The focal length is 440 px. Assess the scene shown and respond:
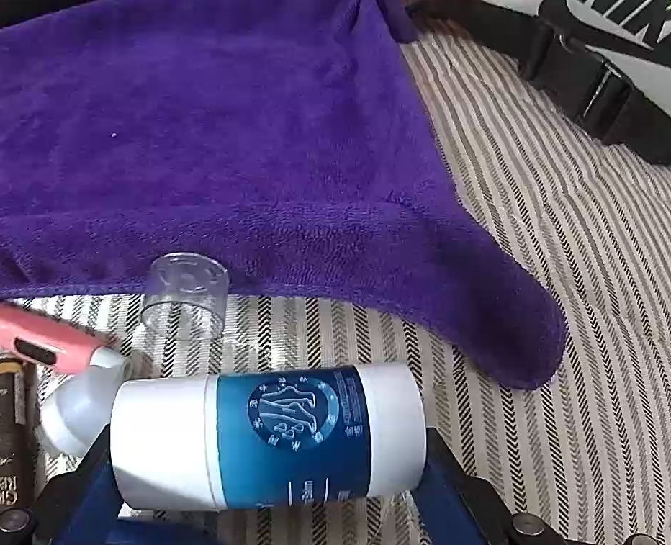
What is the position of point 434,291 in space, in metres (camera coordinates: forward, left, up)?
(0.137, -0.031, -0.006)

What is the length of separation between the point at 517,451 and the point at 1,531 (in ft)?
0.466

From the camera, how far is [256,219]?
0.404 feet

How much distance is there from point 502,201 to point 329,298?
9.4cm

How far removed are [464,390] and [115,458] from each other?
0.106 m

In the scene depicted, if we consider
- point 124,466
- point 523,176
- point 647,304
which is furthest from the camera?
point 523,176

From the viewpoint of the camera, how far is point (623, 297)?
6.49 inches

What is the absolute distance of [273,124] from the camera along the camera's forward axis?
0.649ft

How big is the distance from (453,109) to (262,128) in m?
0.104

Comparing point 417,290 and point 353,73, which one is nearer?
point 417,290

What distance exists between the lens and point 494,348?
13.5 centimetres

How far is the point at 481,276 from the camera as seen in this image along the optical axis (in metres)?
0.128

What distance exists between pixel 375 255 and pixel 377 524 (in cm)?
8.0

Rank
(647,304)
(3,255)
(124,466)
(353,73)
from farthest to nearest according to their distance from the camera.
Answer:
(353,73) → (647,304) → (3,255) → (124,466)

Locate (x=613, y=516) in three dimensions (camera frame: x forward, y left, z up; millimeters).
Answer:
(115, -101, -79)

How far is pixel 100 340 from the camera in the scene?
137 mm

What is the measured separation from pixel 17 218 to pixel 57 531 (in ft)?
0.348

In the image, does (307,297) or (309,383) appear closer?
(309,383)

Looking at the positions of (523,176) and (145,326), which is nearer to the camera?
(145,326)

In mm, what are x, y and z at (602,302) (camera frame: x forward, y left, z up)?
(163, -114, -10)

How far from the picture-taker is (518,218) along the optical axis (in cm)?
18.3

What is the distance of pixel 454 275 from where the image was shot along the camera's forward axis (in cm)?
13.1

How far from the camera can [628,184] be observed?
209 mm
